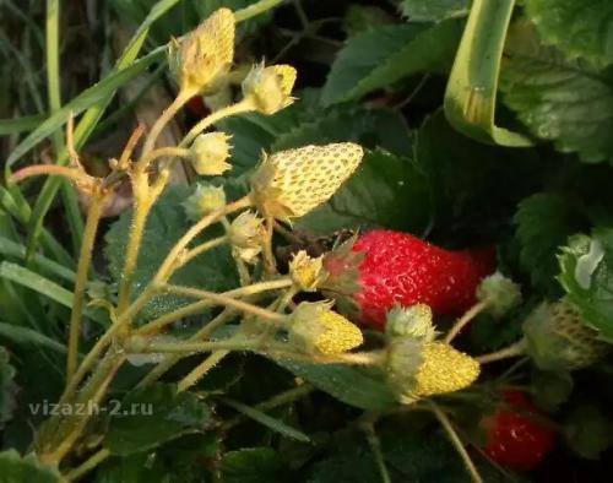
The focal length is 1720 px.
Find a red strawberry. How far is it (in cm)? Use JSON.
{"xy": [406, 275], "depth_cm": 26.1}
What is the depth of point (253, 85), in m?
0.23
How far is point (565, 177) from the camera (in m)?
0.28
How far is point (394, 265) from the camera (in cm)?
25.9
